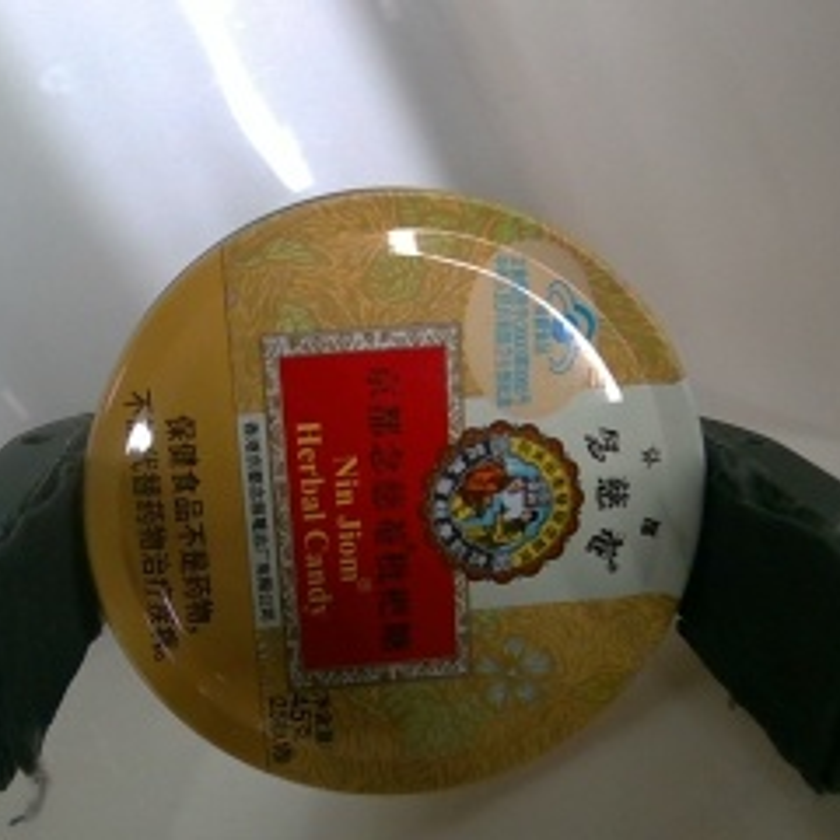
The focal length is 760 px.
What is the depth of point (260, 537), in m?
0.084
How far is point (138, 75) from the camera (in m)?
0.150
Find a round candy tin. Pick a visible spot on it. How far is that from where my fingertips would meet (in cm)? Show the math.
Where the fingertips would meet: pixel (380, 478), depth ≈ 11.2 cm
Round candy tin: pixel (397, 460), depth ≈ 8.2 cm
Ahead = object depth - fingertip depth = 8.2 - 11.2 = -3.0 cm
Right of the fingertips ≈ -0.1 cm
Down from the fingertips ≈ -0.4 cm
Straight-line distance = √(ahead² + right² + down²) = √((-3.0)² + (-0.1)² + (-0.4)²) = 3.0 cm
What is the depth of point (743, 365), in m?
0.191
